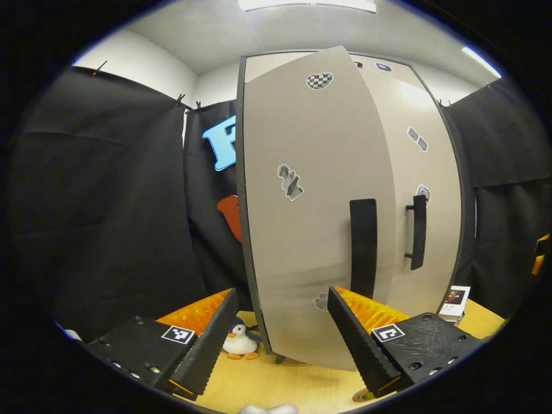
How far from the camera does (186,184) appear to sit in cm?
92.1

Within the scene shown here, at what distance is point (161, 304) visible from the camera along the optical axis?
24.95 inches

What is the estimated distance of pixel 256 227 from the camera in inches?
13.02

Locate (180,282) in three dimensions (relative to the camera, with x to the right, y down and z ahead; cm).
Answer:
(-48.9, 42.9, 78.2)

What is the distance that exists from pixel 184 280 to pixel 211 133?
0.904 m

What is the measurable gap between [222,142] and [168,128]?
323 mm

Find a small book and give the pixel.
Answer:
[455,299]

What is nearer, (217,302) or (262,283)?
(217,302)

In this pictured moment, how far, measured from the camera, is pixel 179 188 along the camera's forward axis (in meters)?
0.866

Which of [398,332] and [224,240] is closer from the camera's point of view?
[398,332]

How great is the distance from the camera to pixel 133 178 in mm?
599

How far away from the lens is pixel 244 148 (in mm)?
337

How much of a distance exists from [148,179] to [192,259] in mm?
522

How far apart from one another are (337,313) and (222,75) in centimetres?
192.6

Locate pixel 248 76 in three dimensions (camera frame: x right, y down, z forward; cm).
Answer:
(-6.9, -34.4, 32.5)

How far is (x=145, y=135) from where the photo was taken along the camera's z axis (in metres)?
0.632

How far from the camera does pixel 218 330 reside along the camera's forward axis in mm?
84

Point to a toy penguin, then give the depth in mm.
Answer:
(240, 342), 464 mm

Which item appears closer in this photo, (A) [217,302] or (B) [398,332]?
(B) [398,332]
